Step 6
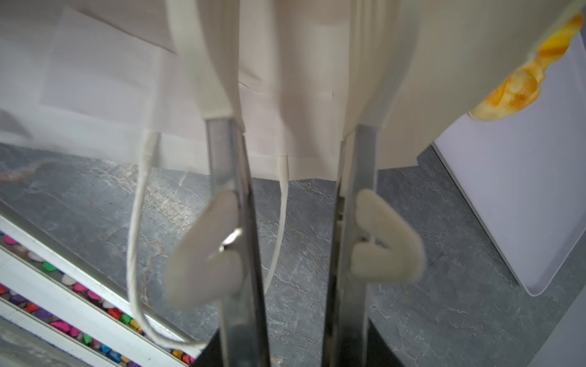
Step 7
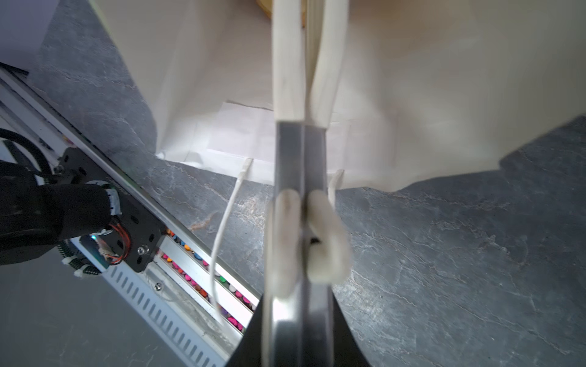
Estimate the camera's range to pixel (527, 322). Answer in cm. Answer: 19 cm.
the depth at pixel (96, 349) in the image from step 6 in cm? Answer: 19 cm.
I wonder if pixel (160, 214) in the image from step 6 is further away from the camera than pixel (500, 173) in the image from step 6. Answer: No.
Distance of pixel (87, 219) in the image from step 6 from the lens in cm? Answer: 17 cm.
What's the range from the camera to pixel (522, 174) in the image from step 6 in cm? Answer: 30 cm.
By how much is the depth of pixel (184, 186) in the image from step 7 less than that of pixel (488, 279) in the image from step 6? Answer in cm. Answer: 5 cm.
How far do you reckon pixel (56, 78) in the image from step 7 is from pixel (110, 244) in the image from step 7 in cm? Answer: 26 cm.
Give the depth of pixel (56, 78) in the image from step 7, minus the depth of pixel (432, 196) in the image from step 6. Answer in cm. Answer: 6 cm.
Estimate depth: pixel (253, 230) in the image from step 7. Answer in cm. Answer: 25 cm.
